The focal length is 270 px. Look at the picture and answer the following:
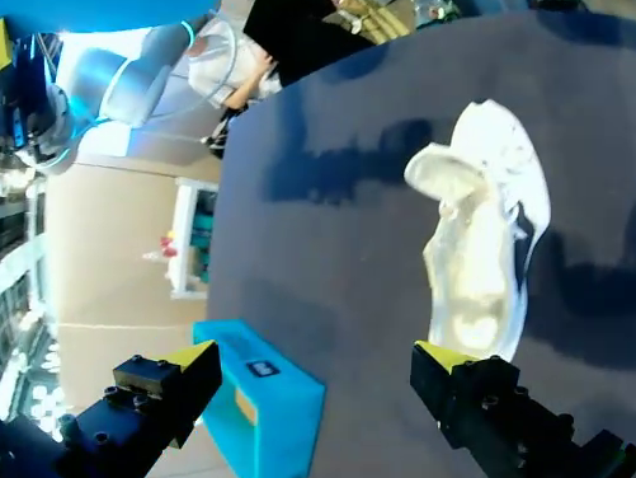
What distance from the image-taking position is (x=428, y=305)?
0.310 metres

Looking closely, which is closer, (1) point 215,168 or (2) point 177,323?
(1) point 215,168

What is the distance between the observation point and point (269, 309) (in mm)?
585

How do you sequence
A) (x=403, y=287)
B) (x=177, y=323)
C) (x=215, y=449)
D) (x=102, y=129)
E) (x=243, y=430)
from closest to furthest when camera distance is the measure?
(x=403, y=287), (x=243, y=430), (x=102, y=129), (x=215, y=449), (x=177, y=323)

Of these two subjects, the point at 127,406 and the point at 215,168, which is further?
the point at 215,168

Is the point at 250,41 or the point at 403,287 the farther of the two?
the point at 250,41

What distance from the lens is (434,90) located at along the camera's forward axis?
316 mm

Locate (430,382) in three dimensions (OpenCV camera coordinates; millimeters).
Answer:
(43, 55, 86)

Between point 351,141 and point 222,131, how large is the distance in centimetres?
133.0

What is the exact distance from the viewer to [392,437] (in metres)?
0.311

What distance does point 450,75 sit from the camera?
29.6cm

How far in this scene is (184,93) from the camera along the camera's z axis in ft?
5.164

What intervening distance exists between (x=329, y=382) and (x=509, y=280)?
1.188 feet

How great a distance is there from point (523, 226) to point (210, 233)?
5.859 feet

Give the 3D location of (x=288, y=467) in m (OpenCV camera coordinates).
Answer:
(-0.059, 0.458, 0.394)

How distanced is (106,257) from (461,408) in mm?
2484

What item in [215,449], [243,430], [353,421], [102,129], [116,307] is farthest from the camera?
[116,307]

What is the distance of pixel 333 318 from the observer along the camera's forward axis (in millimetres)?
435

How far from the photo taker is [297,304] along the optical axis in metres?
0.508

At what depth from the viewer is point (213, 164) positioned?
2035mm

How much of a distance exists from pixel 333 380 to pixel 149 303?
7.693 feet

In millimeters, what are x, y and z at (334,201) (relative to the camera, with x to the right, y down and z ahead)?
(28, -64, 457)

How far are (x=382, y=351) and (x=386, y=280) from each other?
104 mm
